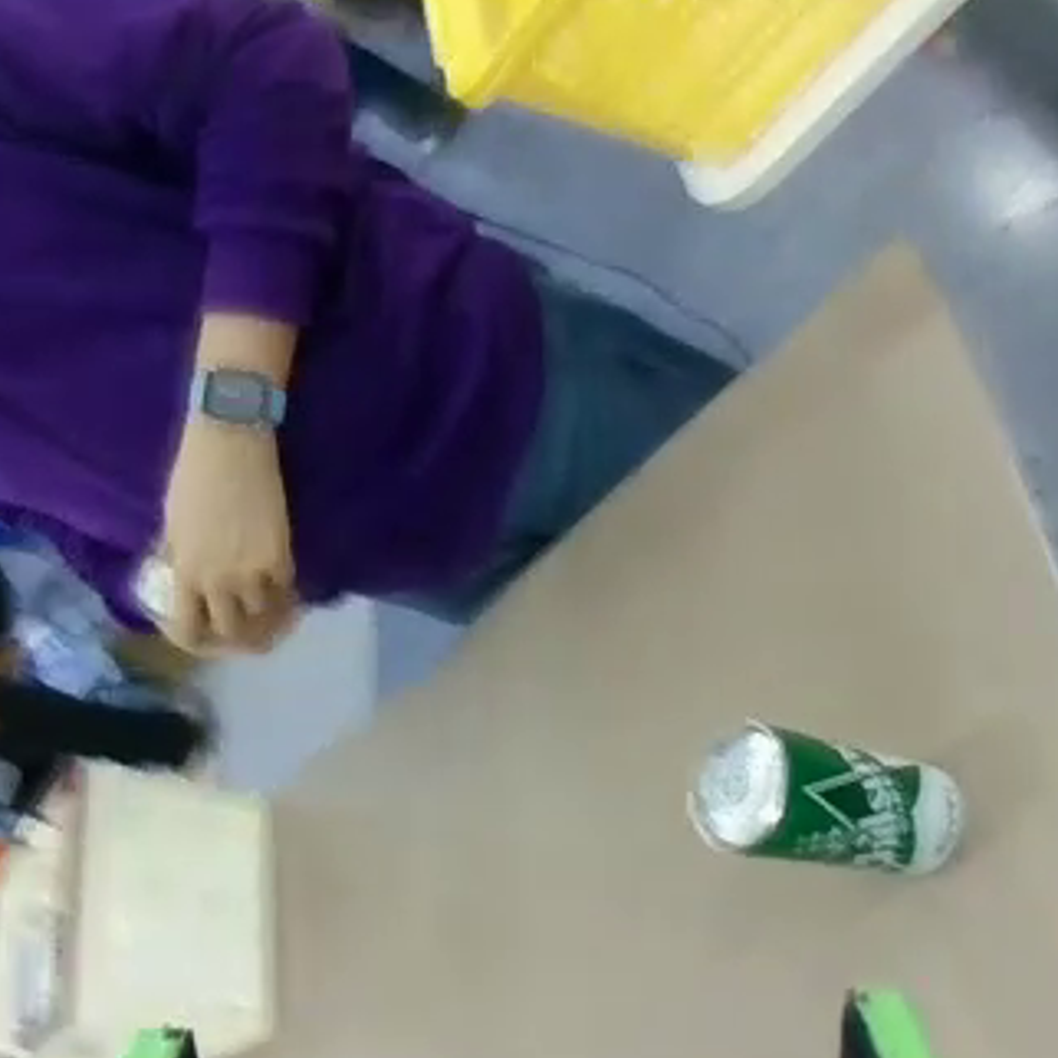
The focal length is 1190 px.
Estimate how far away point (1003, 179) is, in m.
1.557
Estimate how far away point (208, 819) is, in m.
1.127
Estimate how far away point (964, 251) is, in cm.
160.9
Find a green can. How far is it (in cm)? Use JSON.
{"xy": [777, 796], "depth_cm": 42.3}
